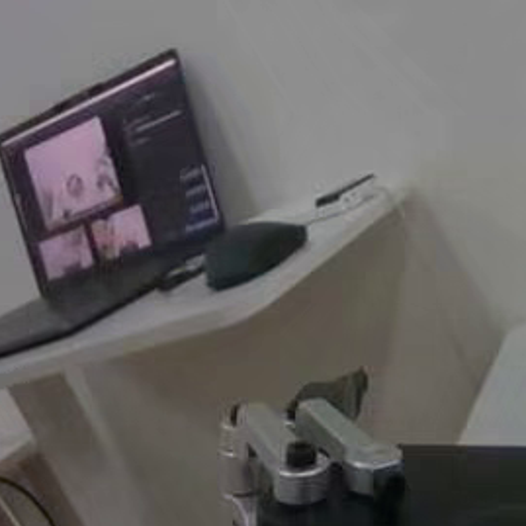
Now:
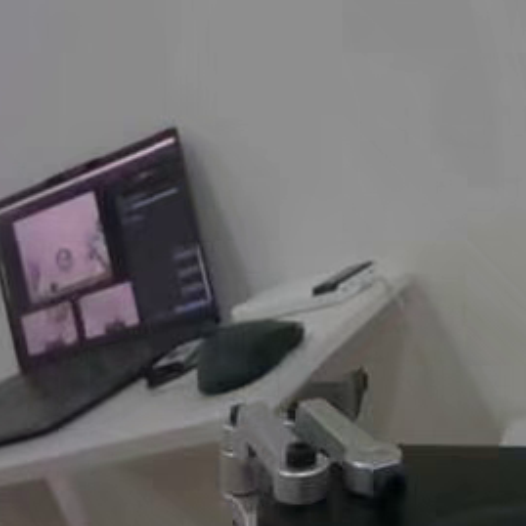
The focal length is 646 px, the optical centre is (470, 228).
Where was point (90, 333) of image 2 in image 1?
[105, 256]
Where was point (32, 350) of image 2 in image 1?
[51, 275]
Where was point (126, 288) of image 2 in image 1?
[136, 211]
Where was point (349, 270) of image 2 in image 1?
[350, 182]
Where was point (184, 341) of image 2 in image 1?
[194, 254]
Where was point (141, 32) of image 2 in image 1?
out of view
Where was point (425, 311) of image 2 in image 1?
[427, 223]
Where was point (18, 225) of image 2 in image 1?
[28, 154]
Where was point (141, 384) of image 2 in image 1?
[155, 292]
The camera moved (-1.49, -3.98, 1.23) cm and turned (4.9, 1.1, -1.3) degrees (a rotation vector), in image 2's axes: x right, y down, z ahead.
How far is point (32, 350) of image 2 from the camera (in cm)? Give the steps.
Same point in image 1: (51, 275)
Lens distortion: too large to triangulate
Depth ≈ 89.2 cm
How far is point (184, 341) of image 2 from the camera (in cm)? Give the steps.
Same point in image 1: (194, 254)
Lens distortion: small
With the camera's turn undone = (194, 254) rotated by (-4.9, -1.1, 1.3) degrees = (176, 304)
Disparity in y = 304 - 341 = -37 px
Pixels from centre = 304 - 228 = 76 px
Depth = (focal length · move down - pixels from centre · move ahead) / disparity = (646 · (-3.98) - 76 · 1.23) / (-37) = (-2571.08 - 93.48) / (-37) = -2664.56 / (-37) = 72.0 cm
